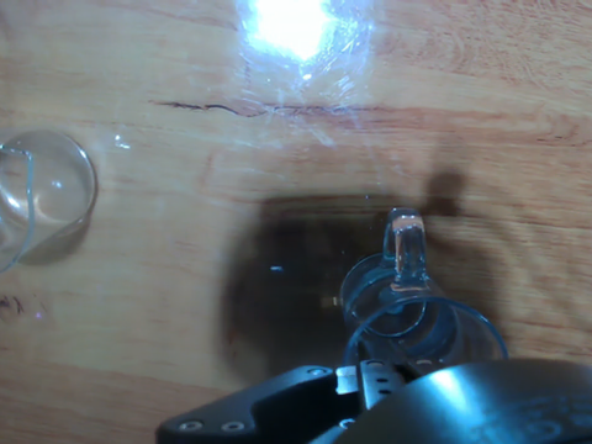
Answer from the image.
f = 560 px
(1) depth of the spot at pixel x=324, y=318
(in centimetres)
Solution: 44.1 cm
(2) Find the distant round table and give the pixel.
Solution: not in view
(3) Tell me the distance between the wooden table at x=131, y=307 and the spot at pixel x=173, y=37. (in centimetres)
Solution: 20.7 cm
